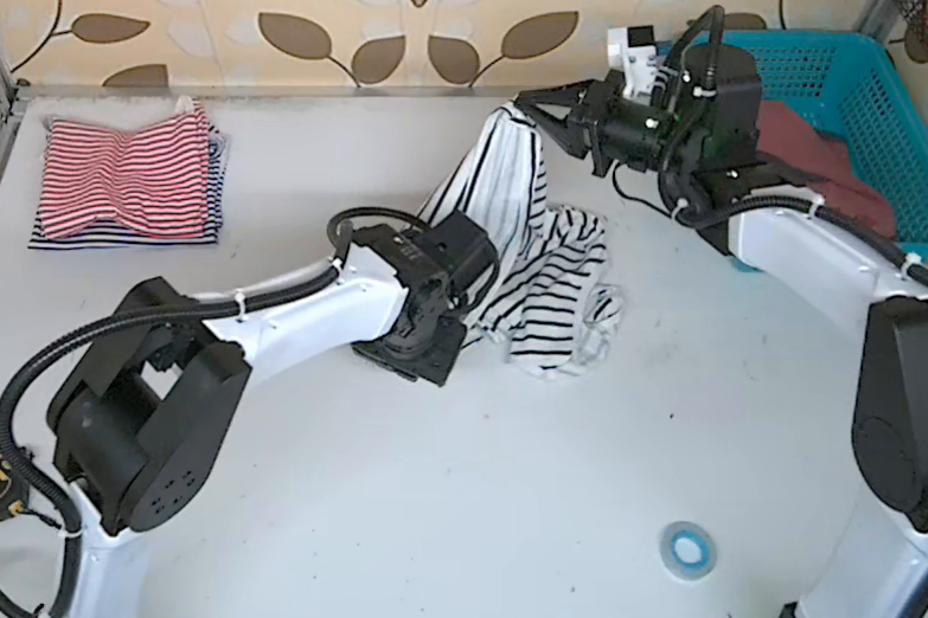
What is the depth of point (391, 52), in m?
1.216
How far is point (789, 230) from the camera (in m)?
0.632
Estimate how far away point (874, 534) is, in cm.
56.4
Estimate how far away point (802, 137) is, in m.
1.134
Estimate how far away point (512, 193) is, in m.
0.922
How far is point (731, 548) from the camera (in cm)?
84.4
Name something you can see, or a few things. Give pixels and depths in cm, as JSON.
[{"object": "red striped folded tank top", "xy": [157, 181], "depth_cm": 109.8}, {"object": "blue tape roll", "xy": [686, 548], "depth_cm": 84.5}, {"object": "navy striped folded tank top", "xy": [219, 142], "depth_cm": 116.0}]
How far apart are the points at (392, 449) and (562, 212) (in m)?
0.345
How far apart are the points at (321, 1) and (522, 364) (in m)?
0.525
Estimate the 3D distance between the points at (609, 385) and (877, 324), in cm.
46.6
